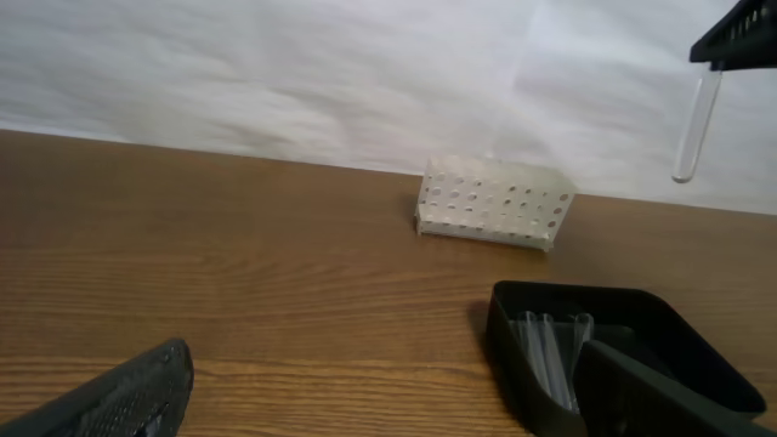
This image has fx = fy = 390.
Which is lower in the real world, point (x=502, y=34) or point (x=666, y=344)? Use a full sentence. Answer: The one that's lower is point (x=666, y=344).
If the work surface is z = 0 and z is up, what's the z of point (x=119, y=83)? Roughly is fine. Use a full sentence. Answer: Measured up from the work surface, point (x=119, y=83) is at 9 centimeters.
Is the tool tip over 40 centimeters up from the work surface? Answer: No
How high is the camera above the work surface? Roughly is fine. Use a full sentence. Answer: The camera is 26 centimeters above the work surface.
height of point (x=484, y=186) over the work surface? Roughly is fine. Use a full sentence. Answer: Relative to the work surface, the height of point (x=484, y=186) is 7 centimeters.
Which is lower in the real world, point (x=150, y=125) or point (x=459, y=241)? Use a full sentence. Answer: The one that's lower is point (x=459, y=241).
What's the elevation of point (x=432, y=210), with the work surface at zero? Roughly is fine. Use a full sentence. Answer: Point (x=432, y=210) is 3 centimeters above the work surface.
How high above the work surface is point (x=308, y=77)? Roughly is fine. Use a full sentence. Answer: Relative to the work surface, the height of point (x=308, y=77) is 13 centimeters.
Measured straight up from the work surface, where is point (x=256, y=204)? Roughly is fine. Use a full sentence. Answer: Relative to the work surface, the height of point (x=256, y=204) is 0 centimeters.
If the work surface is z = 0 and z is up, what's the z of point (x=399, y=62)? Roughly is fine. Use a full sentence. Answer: Relative to the work surface, the height of point (x=399, y=62) is 17 centimeters.
